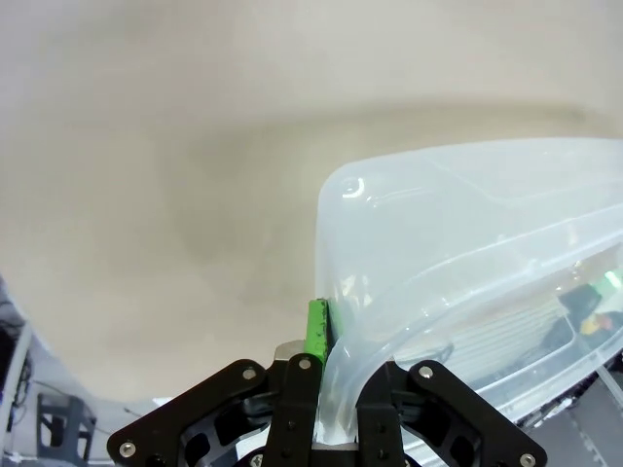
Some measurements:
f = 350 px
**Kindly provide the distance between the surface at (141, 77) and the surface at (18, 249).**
0.141 m

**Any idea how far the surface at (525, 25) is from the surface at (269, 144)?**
0.178 m

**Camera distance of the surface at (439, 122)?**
0.194 m

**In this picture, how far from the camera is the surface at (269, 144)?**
0.180 m

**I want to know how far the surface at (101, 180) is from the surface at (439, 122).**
0.196 m

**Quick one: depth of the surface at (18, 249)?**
0.173 m

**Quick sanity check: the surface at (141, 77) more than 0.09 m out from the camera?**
yes

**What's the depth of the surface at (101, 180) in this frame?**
0.167 m

